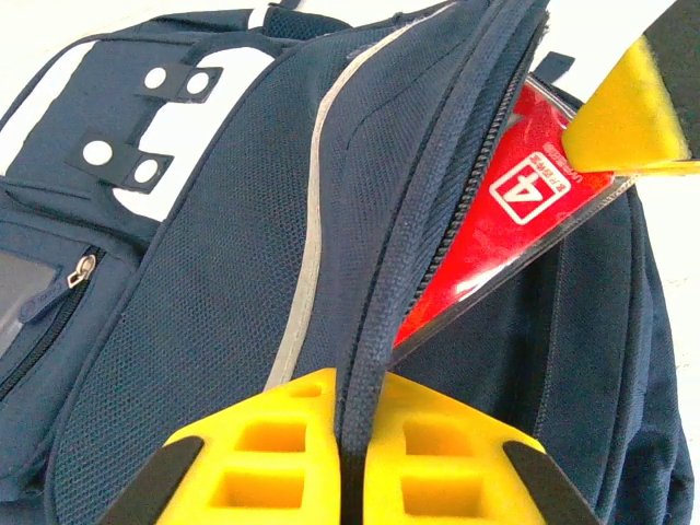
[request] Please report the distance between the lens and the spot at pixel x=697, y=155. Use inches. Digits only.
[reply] 4.0
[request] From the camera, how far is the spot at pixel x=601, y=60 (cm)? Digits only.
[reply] 38.0
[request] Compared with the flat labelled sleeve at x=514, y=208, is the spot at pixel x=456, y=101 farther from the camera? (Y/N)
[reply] N.
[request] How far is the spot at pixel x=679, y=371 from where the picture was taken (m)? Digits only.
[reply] 0.269
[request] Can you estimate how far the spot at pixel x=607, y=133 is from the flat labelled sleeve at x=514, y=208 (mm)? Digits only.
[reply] 33
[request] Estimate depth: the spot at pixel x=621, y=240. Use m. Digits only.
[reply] 0.171
